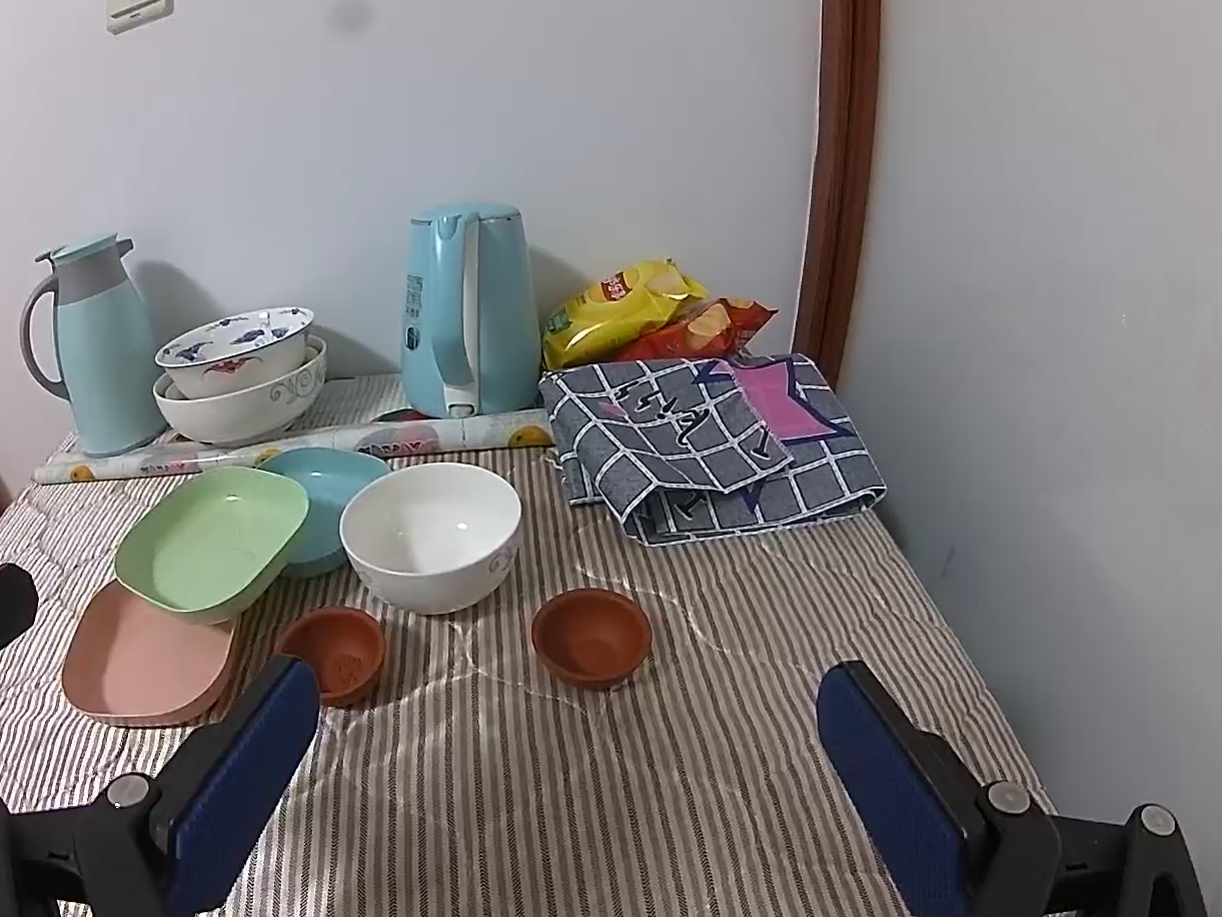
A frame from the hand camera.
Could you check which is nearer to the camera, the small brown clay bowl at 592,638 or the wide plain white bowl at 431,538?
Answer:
small brown clay bowl
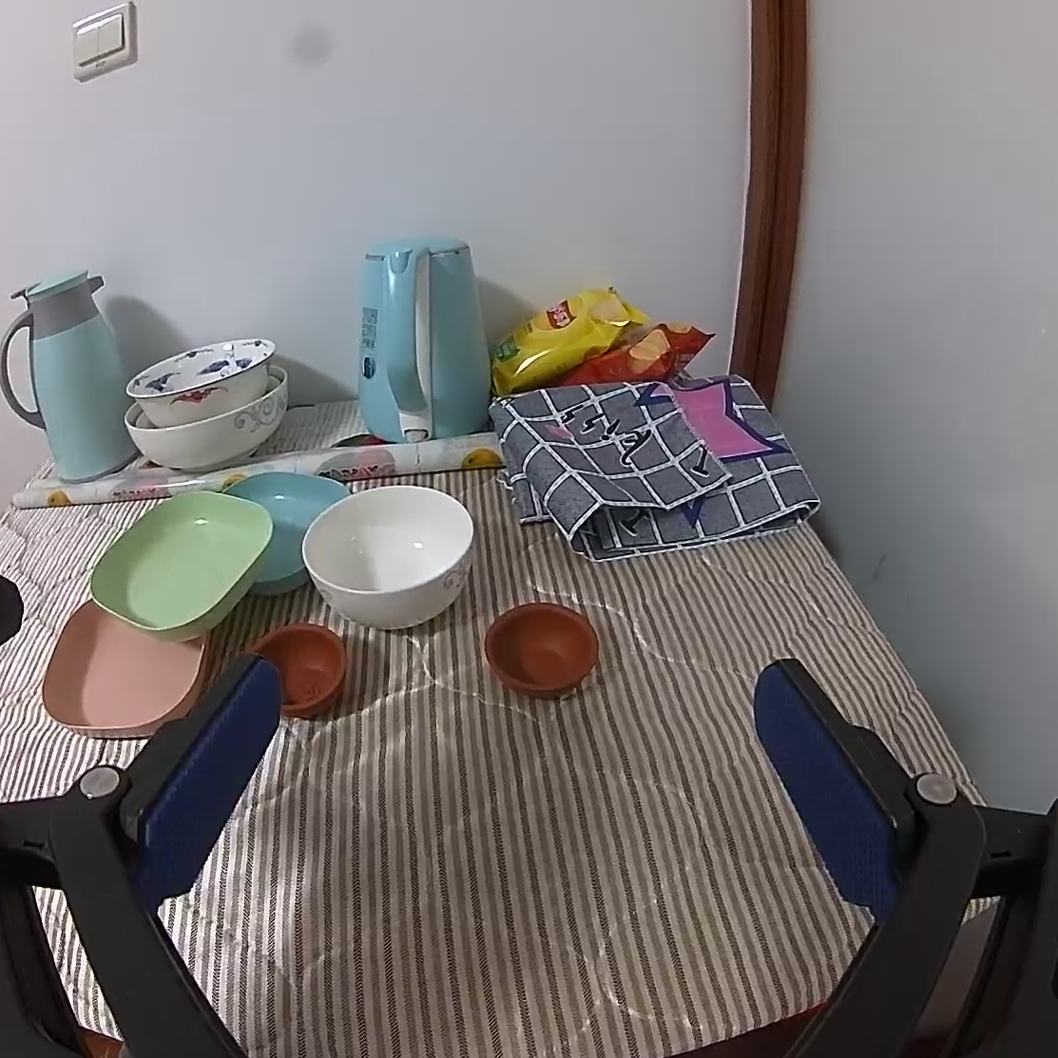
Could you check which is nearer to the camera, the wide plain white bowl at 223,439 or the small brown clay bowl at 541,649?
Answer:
small brown clay bowl
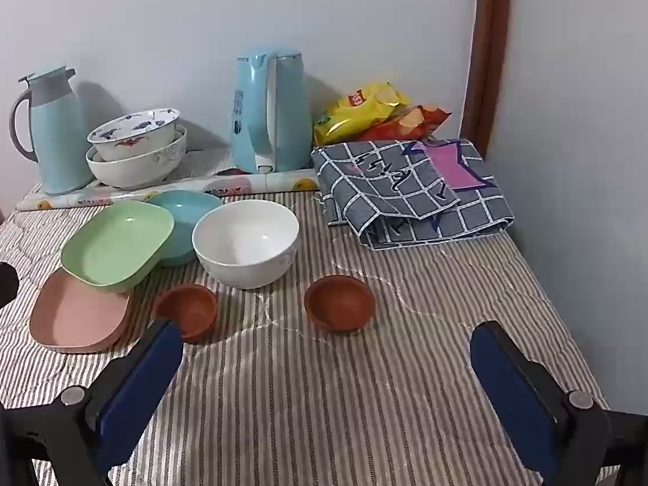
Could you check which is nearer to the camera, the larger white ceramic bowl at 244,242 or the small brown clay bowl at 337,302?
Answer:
small brown clay bowl
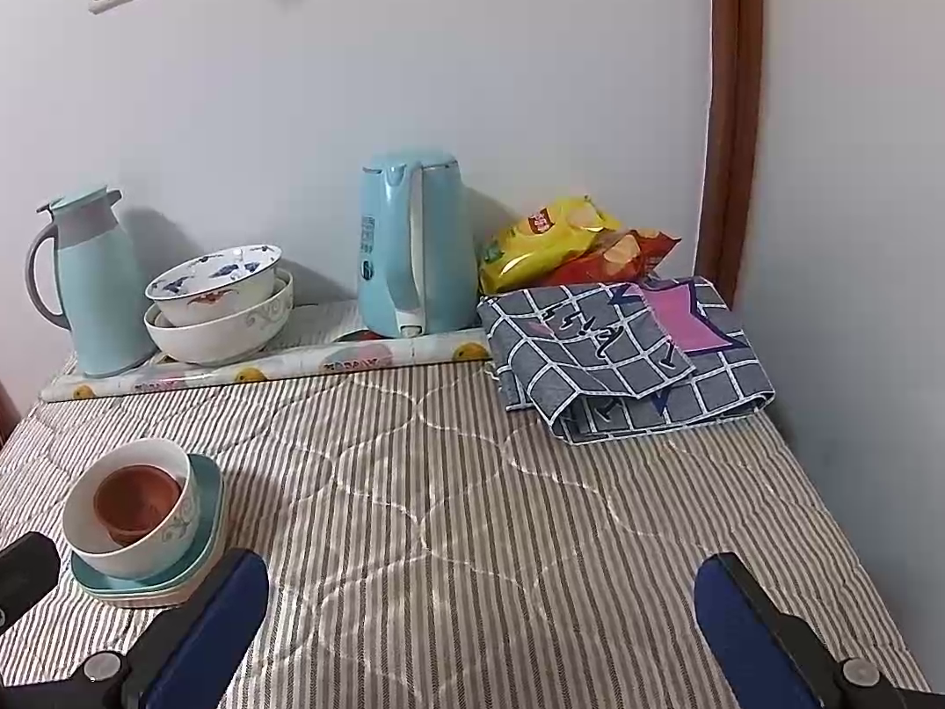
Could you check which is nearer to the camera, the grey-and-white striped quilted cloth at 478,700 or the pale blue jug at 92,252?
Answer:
grey-and-white striped quilted cloth
